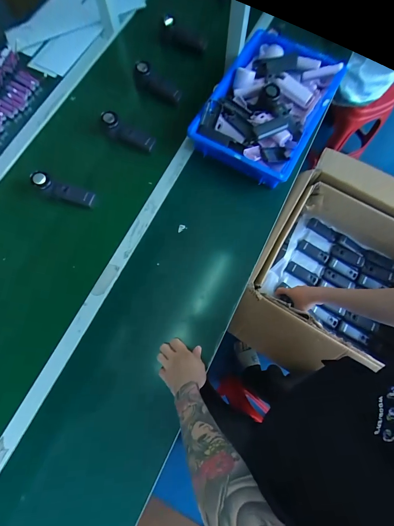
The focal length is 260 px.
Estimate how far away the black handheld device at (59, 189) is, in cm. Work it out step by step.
Edge pixels: (29, 177), (93, 204)
Real size ≈ 18.5 cm
Size in pixels = √((93 - 29)² + (204 - 177)²) = 69 px
Distance from the camera = focal length × real size / size in pixels = 260 × 18.5 / 69 = 69.7 cm
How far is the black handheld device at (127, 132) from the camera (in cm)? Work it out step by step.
Edge pixels: (100, 117), (151, 150)
Real size ≈ 17.3 cm
Size in pixels = √((151 - 100)² + (150 - 117)²) = 61 px
Distance from the camera = focal length × real size / size in pixels = 260 × 17.3 / 61 = 73.7 cm
